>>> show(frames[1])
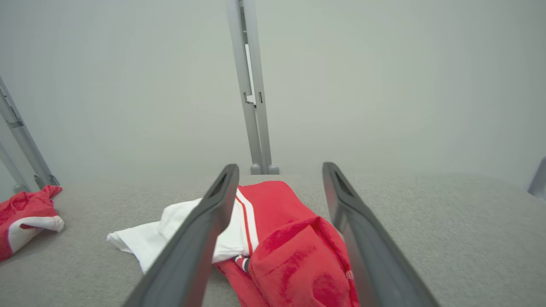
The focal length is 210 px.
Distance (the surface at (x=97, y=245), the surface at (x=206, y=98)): 52.5 cm
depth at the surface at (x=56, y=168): 93.1 cm
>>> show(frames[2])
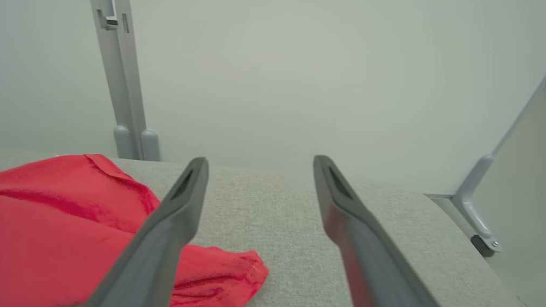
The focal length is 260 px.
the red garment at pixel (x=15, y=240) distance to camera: 18.8 cm
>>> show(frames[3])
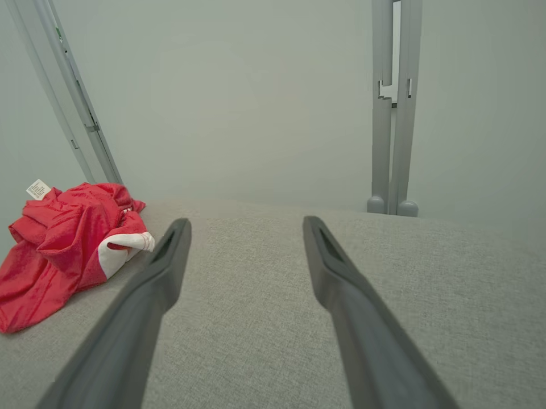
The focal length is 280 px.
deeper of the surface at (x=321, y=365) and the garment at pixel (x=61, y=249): the garment at pixel (x=61, y=249)
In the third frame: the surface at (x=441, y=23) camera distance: 50.7 cm
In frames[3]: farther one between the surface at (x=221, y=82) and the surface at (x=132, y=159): the surface at (x=132, y=159)
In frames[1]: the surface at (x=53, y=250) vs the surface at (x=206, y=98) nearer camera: the surface at (x=53, y=250)
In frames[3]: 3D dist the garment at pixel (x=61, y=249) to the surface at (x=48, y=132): 85.2 cm
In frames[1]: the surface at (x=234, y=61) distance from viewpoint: 65.2 cm
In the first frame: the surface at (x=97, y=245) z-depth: 29.3 cm
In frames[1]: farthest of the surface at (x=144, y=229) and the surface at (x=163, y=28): the surface at (x=163, y=28)
